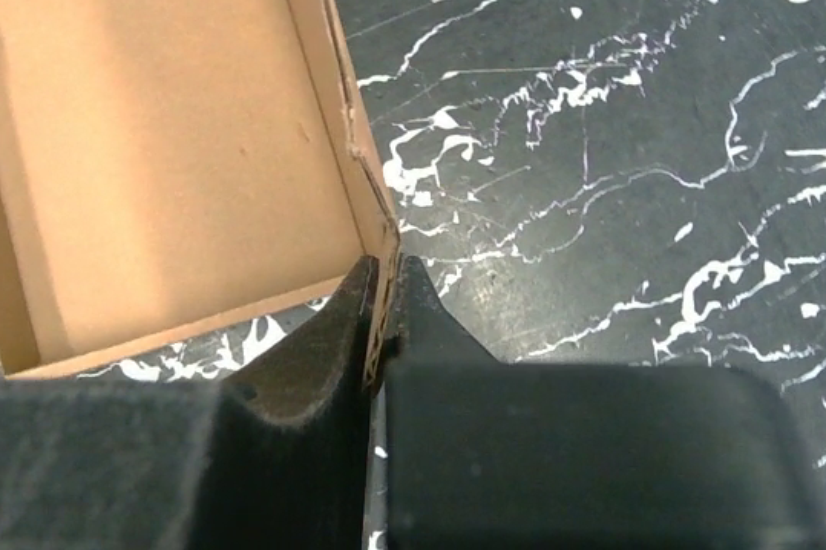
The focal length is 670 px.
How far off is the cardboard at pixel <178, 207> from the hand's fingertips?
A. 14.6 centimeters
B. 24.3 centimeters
A
